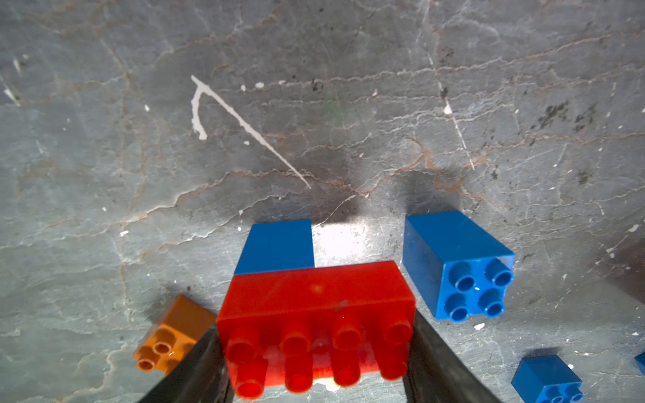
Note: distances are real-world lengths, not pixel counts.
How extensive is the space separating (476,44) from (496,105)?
0.096 ft

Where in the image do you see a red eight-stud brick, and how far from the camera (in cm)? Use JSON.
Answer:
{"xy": [314, 296], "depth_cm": 7.3}

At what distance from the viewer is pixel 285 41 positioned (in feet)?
0.309

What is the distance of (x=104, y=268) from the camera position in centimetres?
12.6

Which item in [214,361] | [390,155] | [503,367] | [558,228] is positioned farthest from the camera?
[503,367]

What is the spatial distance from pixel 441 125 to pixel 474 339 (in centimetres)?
15.7

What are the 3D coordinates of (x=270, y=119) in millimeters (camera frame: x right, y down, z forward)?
(-24, -32, 105)

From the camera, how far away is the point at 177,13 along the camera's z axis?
0.089 metres

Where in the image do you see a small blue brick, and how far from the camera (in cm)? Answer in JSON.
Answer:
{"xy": [278, 248], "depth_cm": 10.2}

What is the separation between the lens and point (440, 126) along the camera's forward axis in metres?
0.112

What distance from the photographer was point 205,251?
0.127 m

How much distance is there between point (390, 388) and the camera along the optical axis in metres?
0.185

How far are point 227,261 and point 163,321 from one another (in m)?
0.042

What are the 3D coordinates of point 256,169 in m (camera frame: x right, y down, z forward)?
(-0.033, -0.011, 0.113)

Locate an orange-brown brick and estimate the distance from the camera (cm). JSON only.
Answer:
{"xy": [174, 325], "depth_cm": 12.3}

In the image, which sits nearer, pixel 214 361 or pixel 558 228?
pixel 214 361

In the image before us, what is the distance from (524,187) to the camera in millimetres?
127

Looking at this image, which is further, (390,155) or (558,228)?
(558,228)

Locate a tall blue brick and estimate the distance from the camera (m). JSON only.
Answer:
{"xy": [450, 244], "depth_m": 0.102}

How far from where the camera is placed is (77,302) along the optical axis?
13.3cm

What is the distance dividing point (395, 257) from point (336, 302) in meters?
0.078
